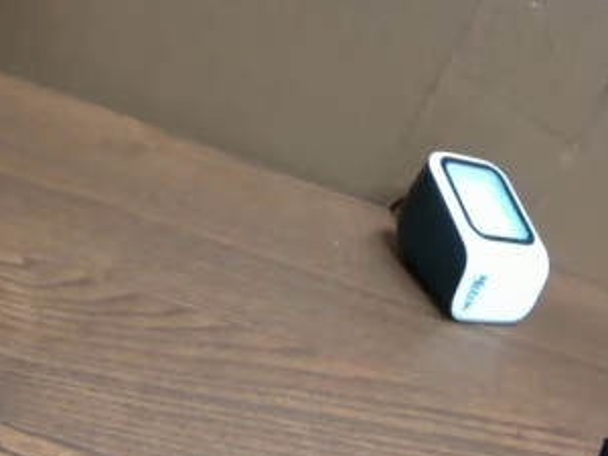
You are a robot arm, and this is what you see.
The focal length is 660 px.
Q1. What's the camera depth reading for the point at (373,444)? I need it in cm.
A1. 36.5 cm

Q2. The point at (594,380) and the point at (562,163): which of them is farther from the lens?
A2. the point at (562,163)

Q3. In three-dimensional space, how far apart are the point at (155,102) and the point at (562,163)? I need it in cm.
A3. 39.0 cm

